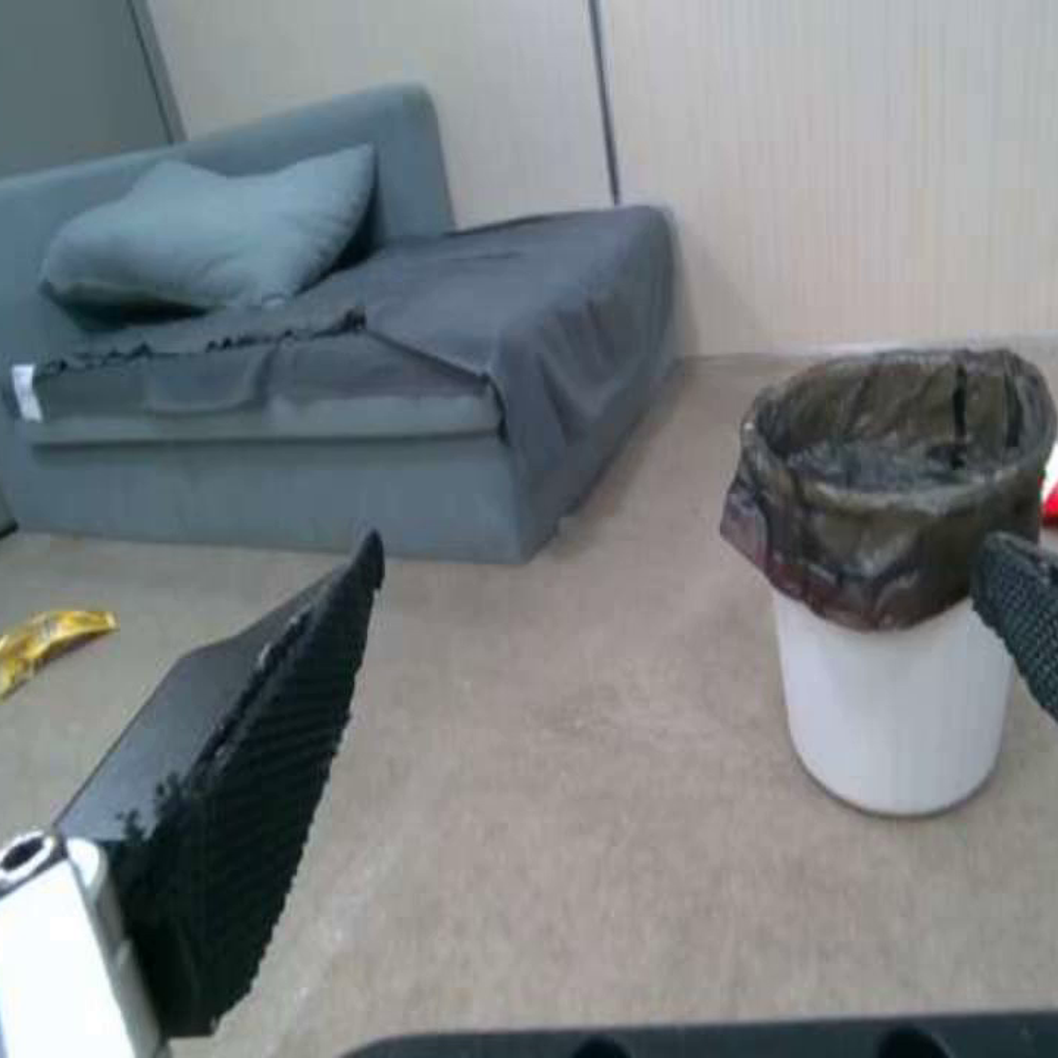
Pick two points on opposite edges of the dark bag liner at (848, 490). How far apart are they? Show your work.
Actual span ~ 23.7 cm
Edge pixels: (729, 490), (1039, 490)
Apparent span = 1039 - 729 = 310 px
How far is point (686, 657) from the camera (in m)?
0.87
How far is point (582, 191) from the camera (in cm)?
166.0
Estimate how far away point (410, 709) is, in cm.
87.6
